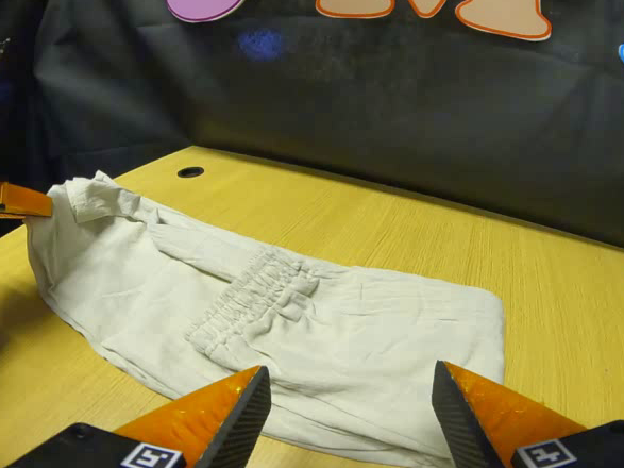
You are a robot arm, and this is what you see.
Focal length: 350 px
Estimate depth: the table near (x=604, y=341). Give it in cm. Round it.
27cm
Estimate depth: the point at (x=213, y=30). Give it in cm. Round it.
54cm
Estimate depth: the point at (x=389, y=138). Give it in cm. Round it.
56cm
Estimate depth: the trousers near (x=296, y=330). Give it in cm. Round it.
30cm
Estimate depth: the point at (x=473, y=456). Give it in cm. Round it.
7cm
